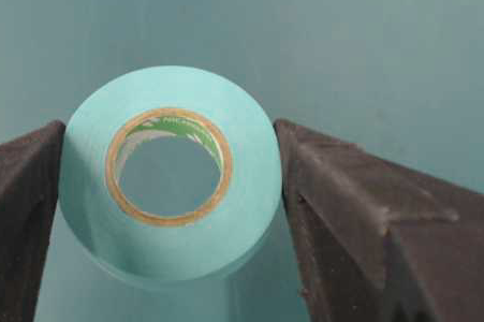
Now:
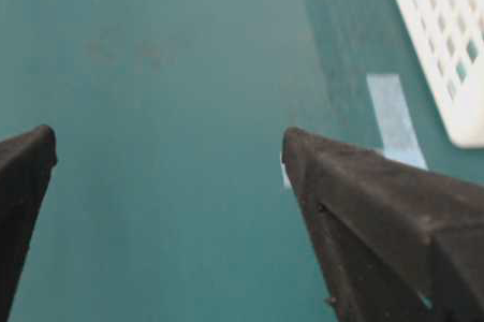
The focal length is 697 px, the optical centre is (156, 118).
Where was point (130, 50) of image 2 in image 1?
out of view
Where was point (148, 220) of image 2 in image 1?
out of view
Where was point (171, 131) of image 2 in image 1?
out of view
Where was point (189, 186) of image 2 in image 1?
out of view
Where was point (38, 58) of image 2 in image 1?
out of view
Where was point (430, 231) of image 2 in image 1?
on the gripper
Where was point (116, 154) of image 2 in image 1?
out of view
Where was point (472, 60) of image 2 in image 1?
out of view
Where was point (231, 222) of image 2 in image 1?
out of view
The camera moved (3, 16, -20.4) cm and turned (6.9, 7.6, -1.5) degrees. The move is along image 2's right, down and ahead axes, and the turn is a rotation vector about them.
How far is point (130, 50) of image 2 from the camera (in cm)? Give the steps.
Match in image 1: out of view, so can't triangulate
Estimated depth ~ 38.1 cm
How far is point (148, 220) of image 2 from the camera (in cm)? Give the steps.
Match in image 1: out of view, so can't triangulate
Estimated depth ~ 32.2 cm
